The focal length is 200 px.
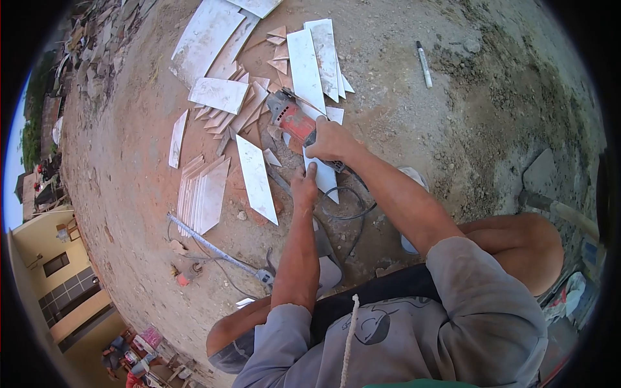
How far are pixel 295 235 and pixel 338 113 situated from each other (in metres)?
0.328

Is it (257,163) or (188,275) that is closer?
(257,163)

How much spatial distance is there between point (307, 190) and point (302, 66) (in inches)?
12.92

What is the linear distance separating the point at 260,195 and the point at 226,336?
14.99 inches

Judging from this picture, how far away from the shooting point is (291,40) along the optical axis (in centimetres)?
42.0

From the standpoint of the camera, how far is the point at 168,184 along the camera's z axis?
0.735m

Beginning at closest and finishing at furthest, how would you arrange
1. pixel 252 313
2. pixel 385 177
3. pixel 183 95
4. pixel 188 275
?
pixel 385 177 → pixel 252 313 → pixel 183 95 → pixel 188 275

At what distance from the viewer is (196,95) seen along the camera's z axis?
0.532m

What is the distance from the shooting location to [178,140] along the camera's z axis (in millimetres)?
660

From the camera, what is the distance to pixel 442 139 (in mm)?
434

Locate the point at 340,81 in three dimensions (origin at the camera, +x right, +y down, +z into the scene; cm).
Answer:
(7.9, -30.3, 44.8)

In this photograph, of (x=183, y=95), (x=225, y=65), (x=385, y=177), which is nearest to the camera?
(x=385, y=177)

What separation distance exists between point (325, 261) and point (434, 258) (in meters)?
0.364

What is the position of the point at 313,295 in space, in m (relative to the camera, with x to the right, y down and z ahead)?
(0.006, 0.183, 0.345)

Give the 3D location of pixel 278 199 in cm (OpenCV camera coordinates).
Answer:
(-9.6, 0.4, 60.2)

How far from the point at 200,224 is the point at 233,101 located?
1.492 ft

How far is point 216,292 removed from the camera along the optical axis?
806 mm

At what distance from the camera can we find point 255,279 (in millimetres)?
697

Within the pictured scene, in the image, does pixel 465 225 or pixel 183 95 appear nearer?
pixel 465 225

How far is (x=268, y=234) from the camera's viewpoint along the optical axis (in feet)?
2.119

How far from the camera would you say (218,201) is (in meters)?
0.653

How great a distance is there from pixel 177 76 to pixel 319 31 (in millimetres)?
592

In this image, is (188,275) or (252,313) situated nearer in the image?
(252,313)
